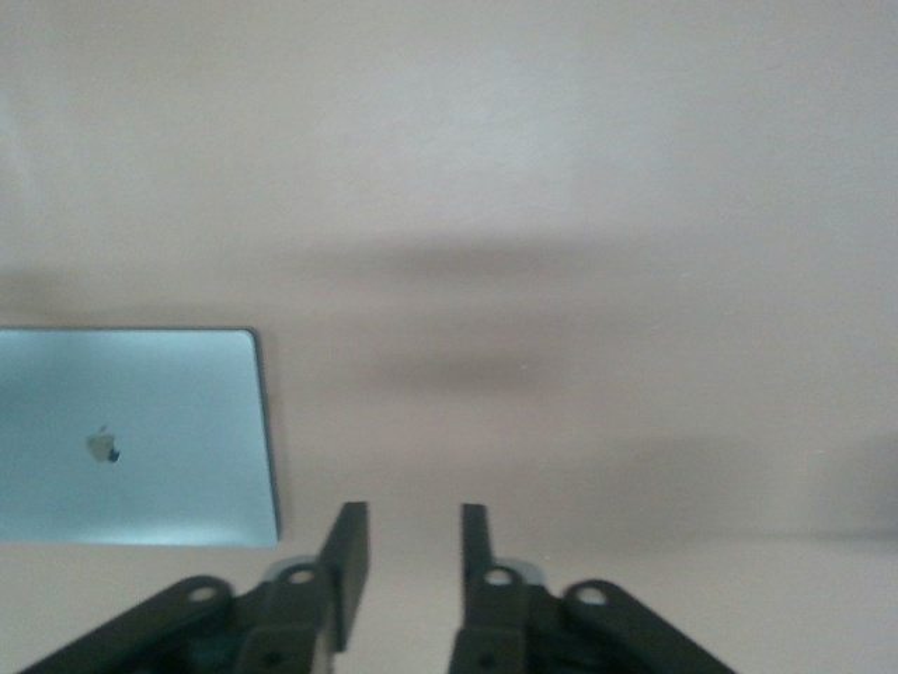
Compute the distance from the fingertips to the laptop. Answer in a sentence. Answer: It's 16.3 inches.
